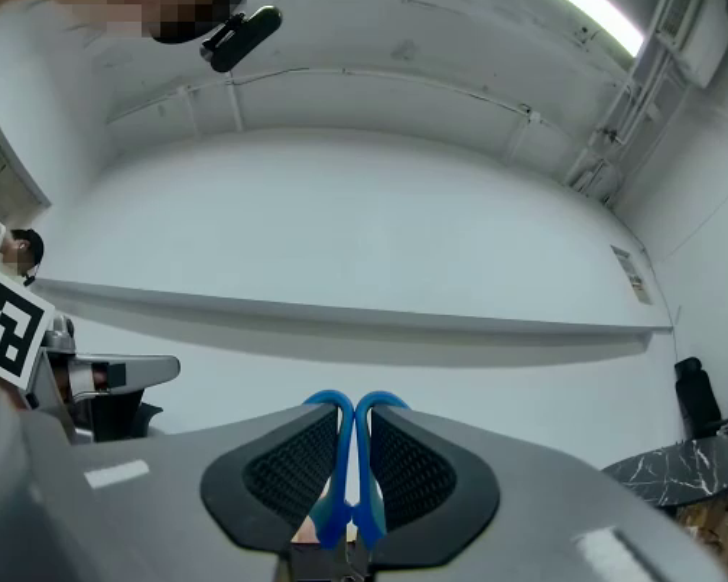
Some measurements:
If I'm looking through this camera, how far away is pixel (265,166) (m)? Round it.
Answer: Somewhere near 1.18 m.
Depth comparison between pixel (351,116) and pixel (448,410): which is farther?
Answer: Pixel (351,116) is deeper.
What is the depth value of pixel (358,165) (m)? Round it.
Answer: 1.24 m from the camera.
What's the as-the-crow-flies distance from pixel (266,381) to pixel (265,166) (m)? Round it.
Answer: Just about 1.22 m.
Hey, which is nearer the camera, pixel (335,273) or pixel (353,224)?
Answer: Should be pixel (335,273).
